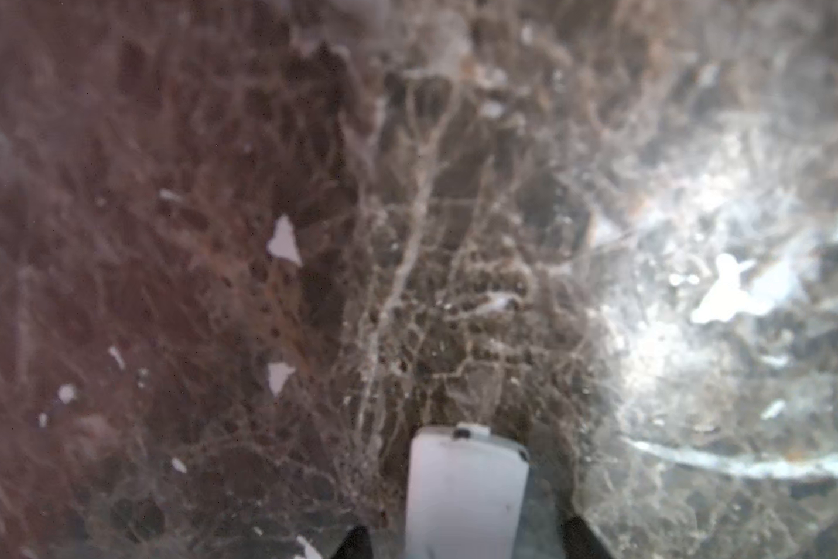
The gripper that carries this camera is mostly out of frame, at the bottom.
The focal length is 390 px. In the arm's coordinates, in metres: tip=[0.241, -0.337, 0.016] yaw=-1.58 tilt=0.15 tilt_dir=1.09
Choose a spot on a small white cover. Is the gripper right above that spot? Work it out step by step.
Small white cover: pixel (464, 542)
Spot straight below the gripper: (462, 549)
Gap right in the picture ≈ 0.001 m
Gap up in the picture ≈ 0.008 m
Picture right, in the arm's axes = (cos(yaw), sin(yaw)) = (cos(-1.58), sin(-1.58)) = (-0.009, -1.000)
Picture up, in the arm's axes = (-sin(yaw), cos(yaw)) = (1.000, -0.009)
Move = gap right × picture right + gap up × picture up = 0.001 × (-0.009, -1.000) + 0.008 × (1.000, -0.009) = (0.008, -0.001) m
New position = tip + move = (0.241, -0.337) + (0.008, -0.001) = (0.249, -0.338) m
Length of the move = √(0.008² + (-0.001)²) = 0.008 m
Lined up (within 0.02 m)? 0.008 < 0.02, so yes
